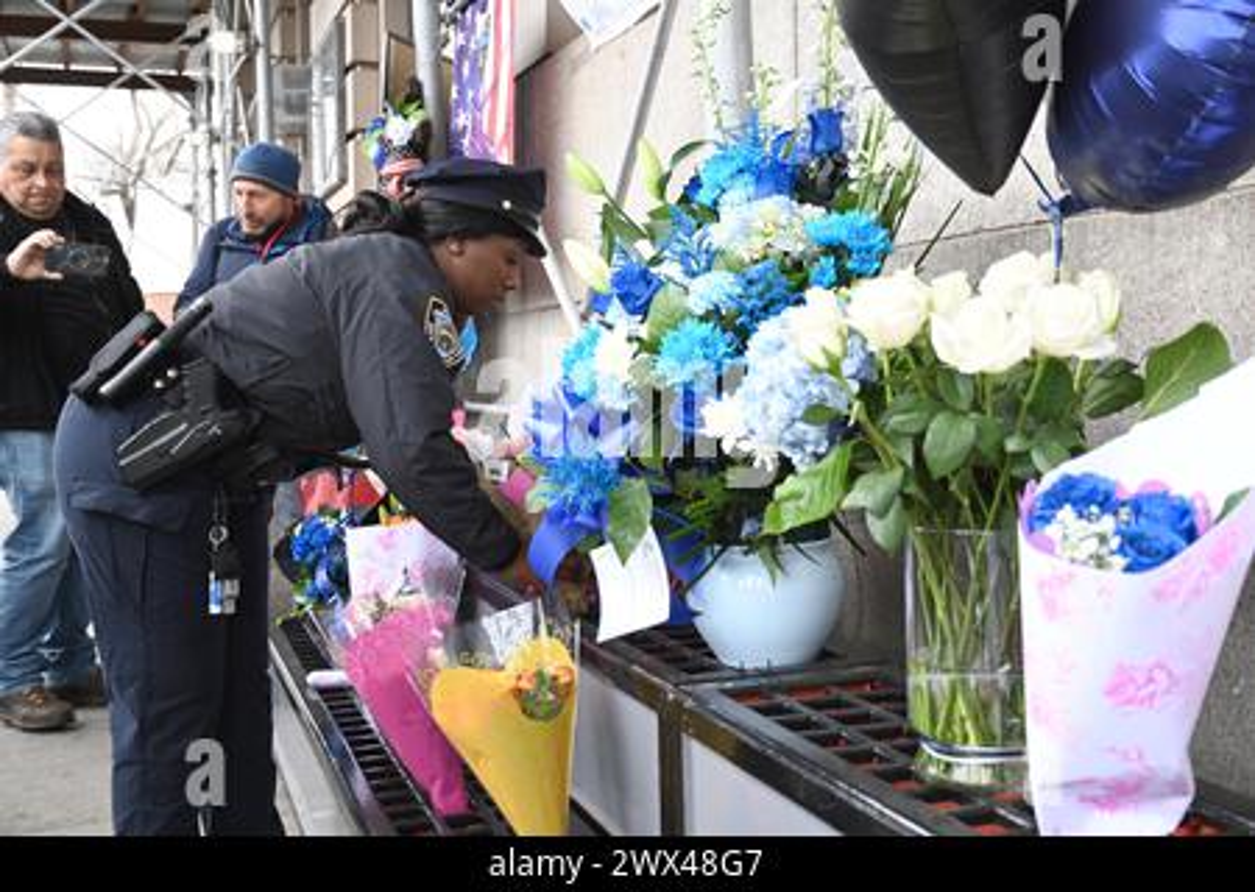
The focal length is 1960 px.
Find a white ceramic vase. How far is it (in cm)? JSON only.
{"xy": [771, 606], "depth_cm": 258.5}
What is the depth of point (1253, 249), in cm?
231.9
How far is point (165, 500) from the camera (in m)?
3.324
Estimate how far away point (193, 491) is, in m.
3.348
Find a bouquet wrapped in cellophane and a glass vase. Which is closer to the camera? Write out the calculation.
Bouquet wrapped in cellophane: at (400, 642), depth ≈ 273.6 cm
Glass vase: at (966, 659), depth ≈ 218.0 cm
Comparison: 218.0 < 273.6
Closer to the camera: glass vase
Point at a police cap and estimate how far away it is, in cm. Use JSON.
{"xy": [489, 190], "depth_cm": 324.7}
